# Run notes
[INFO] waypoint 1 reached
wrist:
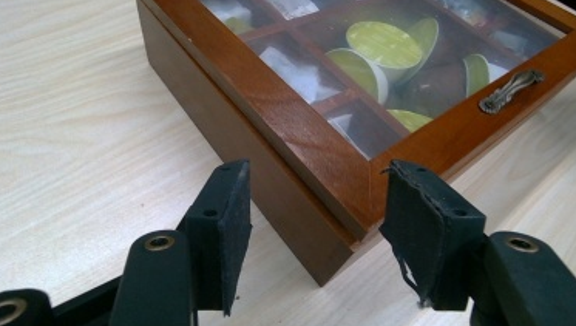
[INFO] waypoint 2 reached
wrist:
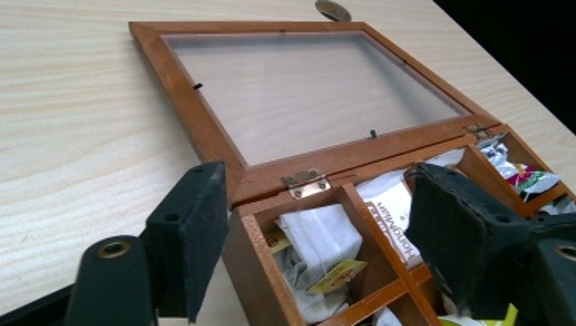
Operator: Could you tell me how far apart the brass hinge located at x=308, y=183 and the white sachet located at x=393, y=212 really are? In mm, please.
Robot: 64 mm
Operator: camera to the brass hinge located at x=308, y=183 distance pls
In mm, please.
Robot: 179 mm
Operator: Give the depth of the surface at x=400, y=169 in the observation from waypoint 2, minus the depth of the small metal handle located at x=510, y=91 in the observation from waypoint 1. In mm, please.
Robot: 35 mm
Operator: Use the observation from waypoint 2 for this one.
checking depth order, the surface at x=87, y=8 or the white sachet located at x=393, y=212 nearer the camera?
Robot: the white sachet located at x=393, y=212
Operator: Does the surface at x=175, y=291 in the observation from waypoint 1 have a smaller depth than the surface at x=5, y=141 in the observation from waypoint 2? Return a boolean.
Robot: true
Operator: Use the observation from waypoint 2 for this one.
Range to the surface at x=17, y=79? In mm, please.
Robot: 217 mm
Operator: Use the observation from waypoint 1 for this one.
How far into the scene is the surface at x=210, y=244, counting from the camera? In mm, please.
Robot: 74 mm
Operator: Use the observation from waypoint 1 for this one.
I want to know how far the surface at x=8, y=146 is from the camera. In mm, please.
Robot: 185 mm
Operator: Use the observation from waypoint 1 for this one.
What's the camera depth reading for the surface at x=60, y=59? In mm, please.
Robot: 230 mm
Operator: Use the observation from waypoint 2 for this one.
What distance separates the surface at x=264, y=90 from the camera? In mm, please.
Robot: 289 mm
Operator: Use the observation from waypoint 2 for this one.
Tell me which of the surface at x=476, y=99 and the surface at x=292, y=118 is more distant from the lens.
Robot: the surface at x=476, y=99
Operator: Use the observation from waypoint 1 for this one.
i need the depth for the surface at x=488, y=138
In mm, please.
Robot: 162 mm
